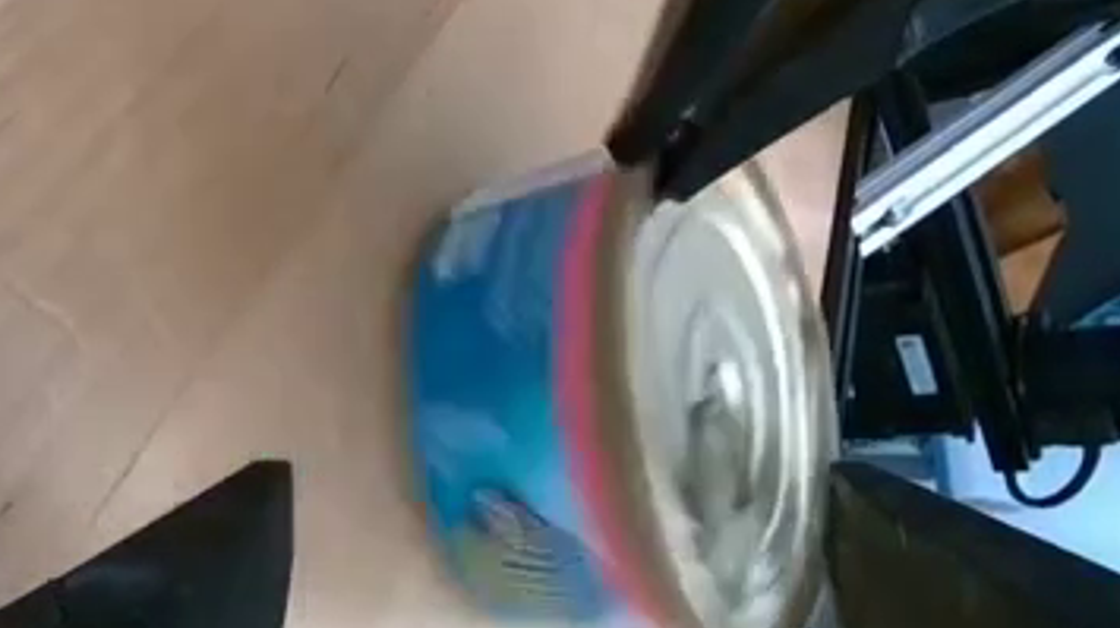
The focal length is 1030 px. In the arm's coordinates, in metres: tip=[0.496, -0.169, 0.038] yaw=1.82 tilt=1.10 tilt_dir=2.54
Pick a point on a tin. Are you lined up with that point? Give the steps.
Tin: at (632, 424)
Going straight down, the gripper lands at: (249, 522)
Offset right in the picture ≈ 0.025 m
Offset up in the picture ≈ 0.012 m
Picture right, in the arm's axes = (cos(yaw), sin(yaw)) = (cos(1.82), sin(1.82)) = (-0.247, 0.969)
Picture up, in the arm's axes = (-sin(yaw), cos(yaw)) = (-0.969, -0.247)
Move = offset right * picture right + offset up * picture up = 0.025 * (-0.247, 0.969) + 0.012 * (-0.969, -0.247) = (-0.018, 0.021) m
Goal = tip + move = (0.496, -0.169) + (-0.018, 0.021) = (0.478, -0.148) m
Length of the move = sqrt((-0.018)^2 + 0.021^2) = 0.028 m
Lined up (within 0.02 m)? 0.028 >= 0.02, so no
